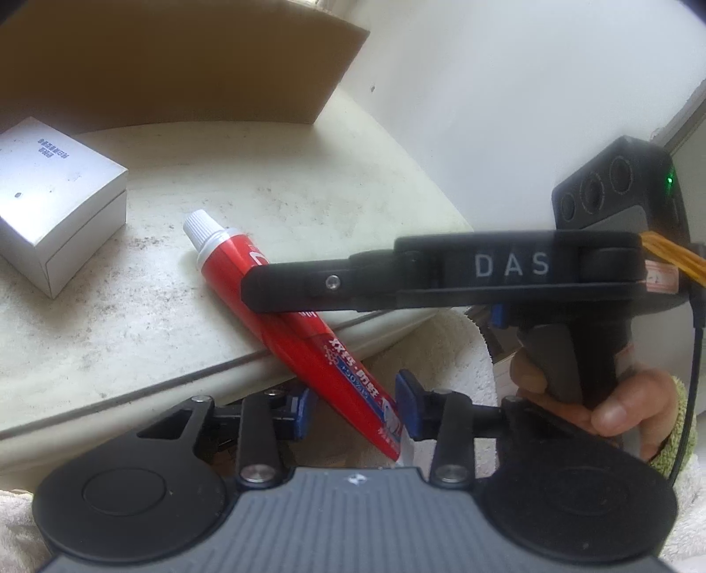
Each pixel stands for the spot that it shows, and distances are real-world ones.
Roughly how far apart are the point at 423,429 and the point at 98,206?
0.13m

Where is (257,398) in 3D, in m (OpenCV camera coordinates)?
(-0.030, 0.029, 0.093)

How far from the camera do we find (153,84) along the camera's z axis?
0.381 feet

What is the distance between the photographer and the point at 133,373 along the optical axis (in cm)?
8.0

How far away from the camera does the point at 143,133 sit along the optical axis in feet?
0.43

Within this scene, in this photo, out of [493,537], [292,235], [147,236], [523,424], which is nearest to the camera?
[493,537]

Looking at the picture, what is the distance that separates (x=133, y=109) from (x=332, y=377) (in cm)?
16.8

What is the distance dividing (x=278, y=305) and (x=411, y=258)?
0.131 ft

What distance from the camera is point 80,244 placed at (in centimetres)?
7.7

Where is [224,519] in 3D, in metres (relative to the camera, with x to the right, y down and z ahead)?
(-0.023, 0.038, 0.045)

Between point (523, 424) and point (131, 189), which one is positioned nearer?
point (523, 424)

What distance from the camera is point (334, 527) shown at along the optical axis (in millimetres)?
46

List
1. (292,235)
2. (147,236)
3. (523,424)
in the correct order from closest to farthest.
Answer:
1. (523,424)
2. (147,236)
3. (292,235)

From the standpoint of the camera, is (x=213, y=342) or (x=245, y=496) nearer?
(x=245, y=496)

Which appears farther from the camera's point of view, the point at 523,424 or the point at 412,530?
the point at 523,424

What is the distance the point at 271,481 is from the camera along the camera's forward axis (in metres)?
0.06

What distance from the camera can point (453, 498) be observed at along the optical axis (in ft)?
0.17

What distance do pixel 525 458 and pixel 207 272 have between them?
107 mm

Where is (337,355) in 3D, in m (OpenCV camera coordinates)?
(-0.007, 0.018, 0.111)

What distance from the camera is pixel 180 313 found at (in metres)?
0.10

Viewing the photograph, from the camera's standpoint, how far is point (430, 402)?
0.333 feet

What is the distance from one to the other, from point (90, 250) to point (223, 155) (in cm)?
9.5

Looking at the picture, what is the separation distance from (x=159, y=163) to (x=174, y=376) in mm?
106
